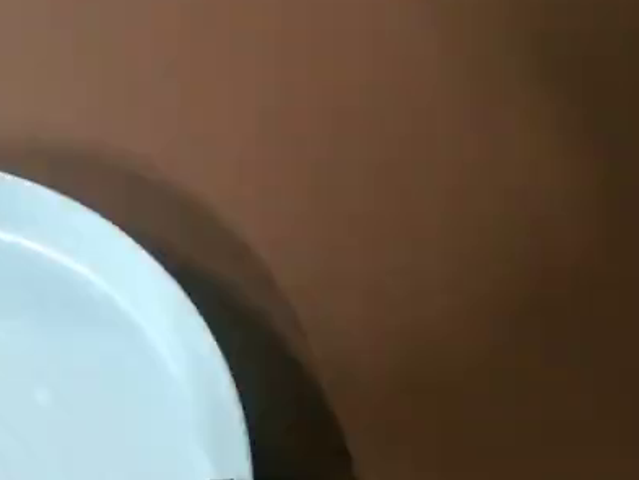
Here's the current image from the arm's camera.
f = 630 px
### Camera distance of point [103, 339] in cm? Roughly is fine. Spell it out.
sixteen centimetres

### Give me the range from the camera to point [205, 119]. (Unit: cm) Roughly is fine. Spell it out.
nineteen centimetres

### distance camera point [0, 28]
(Unit: cm) Roughly is fine. Spell it out.
eighteen centimetres

### What depth does the camera see point [270, 430] at in cm? Roughly is fine. Spell it out.
seventeen centimetres

### How far away does point [317, 228] sit from the point where this was shot in cm? Roughly is fine. Spell it out.
eighteen centimetres

### what depth is point [421, 384] at
(Unit: cm) Roughly is fine. Spell it out.
eighteen centimetres

